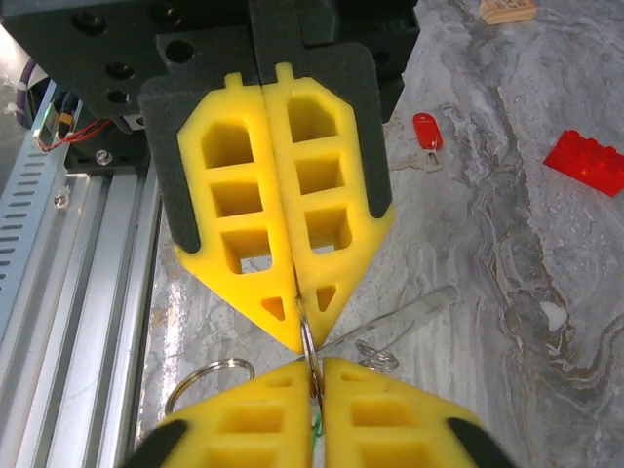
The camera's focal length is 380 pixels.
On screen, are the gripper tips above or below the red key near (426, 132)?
below
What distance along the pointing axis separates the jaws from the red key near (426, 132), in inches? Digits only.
11.8
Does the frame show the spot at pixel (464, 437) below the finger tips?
yes
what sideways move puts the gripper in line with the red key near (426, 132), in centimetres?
10.8 to the right
